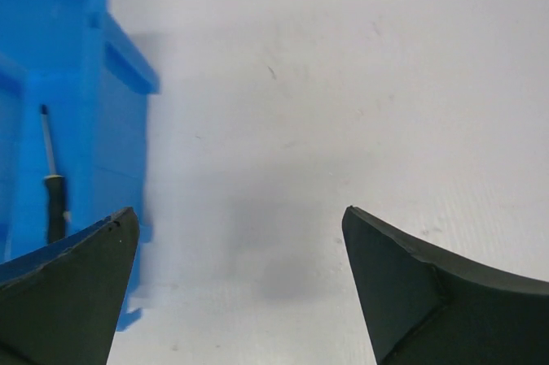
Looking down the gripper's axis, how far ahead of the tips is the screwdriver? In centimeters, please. 11.1
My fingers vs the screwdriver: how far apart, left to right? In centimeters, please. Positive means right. -16.9
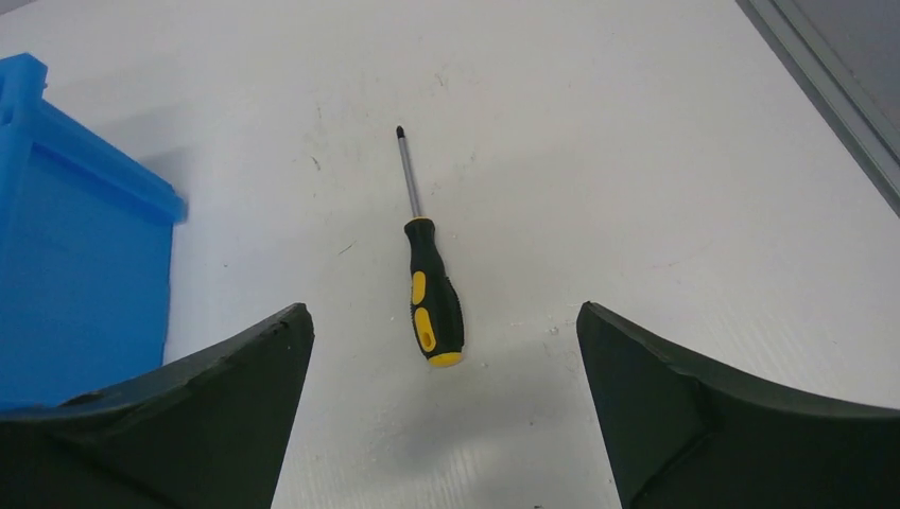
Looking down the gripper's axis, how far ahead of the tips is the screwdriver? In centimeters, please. 5.0
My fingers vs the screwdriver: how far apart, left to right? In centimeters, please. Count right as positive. -0.7
